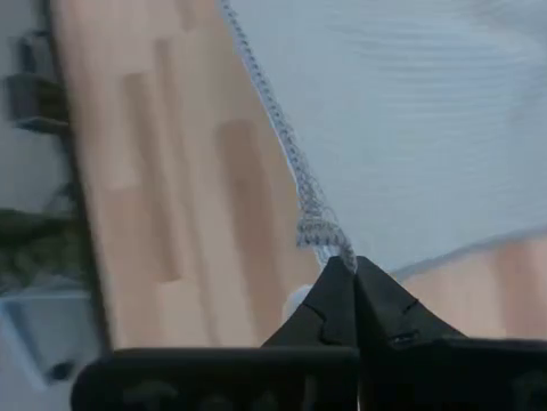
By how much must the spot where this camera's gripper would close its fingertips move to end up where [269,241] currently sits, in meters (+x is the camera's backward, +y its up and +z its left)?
(-0.242, -0.014, 0.024)

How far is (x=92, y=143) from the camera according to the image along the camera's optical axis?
39.0 centimetres

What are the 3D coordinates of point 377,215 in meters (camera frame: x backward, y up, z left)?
(-0.318, -0.008, -0.091)

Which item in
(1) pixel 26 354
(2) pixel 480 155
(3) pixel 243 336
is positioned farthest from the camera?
(1) pixel 26 354

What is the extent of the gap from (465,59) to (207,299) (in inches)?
12.57

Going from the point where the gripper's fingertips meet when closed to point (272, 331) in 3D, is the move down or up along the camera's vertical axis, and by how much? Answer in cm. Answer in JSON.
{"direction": "down", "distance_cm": 9.8}

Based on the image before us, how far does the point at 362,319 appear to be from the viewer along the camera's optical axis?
78 mm

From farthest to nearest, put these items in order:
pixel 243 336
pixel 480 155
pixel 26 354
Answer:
pixel 26 354
pixel 243 336
pixel 480 155

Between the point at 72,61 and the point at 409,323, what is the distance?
439 millimetres

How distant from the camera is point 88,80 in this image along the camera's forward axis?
0.39 meters

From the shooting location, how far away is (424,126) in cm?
31.3

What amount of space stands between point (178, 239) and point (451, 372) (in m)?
0.35

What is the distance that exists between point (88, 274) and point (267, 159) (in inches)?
8.48

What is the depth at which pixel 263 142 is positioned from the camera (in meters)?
0.35

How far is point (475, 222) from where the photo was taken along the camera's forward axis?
0.31 metres

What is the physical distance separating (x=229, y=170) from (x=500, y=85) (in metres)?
0.25

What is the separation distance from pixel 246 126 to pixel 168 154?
8.3cm

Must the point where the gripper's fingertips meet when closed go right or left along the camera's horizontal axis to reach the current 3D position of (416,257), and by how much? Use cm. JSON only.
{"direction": "right", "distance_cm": 10.5}

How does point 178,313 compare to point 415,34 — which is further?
point 178,313

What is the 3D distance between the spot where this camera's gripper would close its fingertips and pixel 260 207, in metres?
0.25

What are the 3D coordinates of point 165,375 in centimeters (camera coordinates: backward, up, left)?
(-3.7, -1.6, 1.0)

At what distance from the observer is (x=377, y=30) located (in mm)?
323

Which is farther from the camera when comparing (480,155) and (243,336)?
(243,336)

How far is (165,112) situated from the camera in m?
0.38

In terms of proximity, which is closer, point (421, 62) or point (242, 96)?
point (421, 62)

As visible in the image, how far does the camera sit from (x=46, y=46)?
39.8cm

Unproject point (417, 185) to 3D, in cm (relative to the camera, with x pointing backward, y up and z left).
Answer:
(-31.3, 1.7, -12.6)
